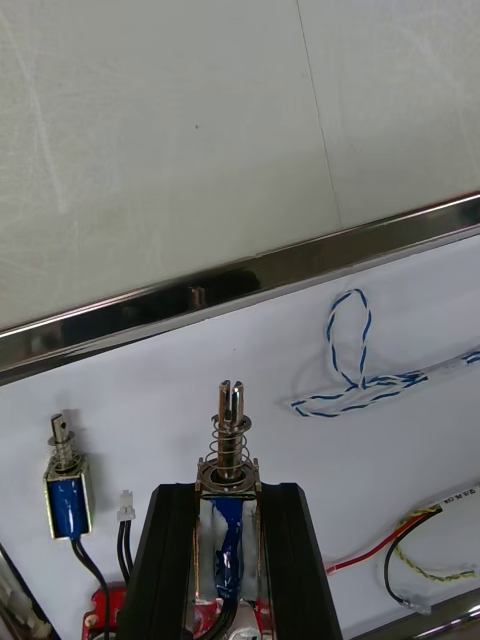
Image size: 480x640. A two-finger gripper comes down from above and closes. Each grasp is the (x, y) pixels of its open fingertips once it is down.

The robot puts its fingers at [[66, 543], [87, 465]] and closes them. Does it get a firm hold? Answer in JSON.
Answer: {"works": false, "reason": "too_narrow"}

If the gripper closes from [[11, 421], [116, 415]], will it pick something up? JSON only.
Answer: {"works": false, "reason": "slips"}

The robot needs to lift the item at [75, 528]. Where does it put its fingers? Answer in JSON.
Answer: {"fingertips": [[30, 513], [122, 499]]}

